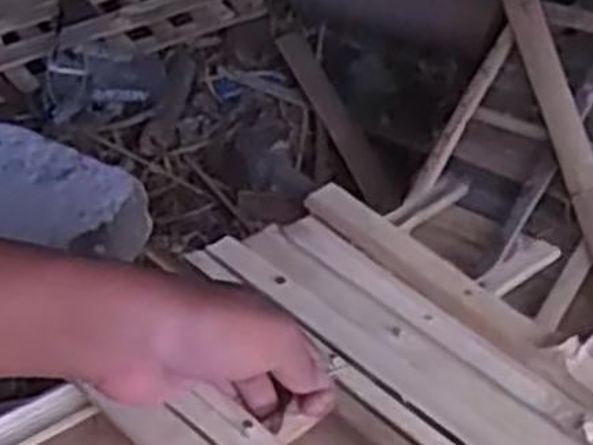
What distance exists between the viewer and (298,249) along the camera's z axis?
0.64 m

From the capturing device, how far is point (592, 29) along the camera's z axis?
997mm

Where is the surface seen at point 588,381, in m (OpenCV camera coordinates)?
(0.161, 0.088, 0.589)

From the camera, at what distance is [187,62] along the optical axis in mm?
1269

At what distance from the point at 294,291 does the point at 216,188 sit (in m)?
0.54

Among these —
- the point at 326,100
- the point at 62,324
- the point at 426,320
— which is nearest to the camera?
the point at 62,324

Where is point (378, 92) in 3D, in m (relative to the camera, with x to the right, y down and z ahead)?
(0.098, -0.159, 1.286)

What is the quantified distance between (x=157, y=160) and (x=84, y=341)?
737 millimetres

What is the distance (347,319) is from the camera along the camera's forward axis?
613 millimetres

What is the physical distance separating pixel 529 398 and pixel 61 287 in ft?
0.93

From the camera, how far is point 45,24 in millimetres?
1240

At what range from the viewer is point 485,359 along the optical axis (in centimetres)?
60.0

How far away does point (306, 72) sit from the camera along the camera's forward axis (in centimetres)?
129.5

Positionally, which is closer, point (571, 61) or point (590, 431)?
point (590, 431)

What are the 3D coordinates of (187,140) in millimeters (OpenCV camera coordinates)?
(-130, -97, 1218)

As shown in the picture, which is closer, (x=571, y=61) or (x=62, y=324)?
(x=62, y=324)

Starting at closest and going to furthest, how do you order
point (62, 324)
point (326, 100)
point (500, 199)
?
1. point (62, 324)
2. point (500, 199)
3. point (326, 100)

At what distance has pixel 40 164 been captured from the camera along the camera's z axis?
0.98m

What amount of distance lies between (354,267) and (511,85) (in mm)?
445

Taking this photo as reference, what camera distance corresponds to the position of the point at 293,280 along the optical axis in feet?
2.05

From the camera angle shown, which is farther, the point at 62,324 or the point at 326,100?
the point at 326,100

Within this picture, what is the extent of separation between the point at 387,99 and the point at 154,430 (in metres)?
0.82

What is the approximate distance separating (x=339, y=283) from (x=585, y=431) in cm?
16.2
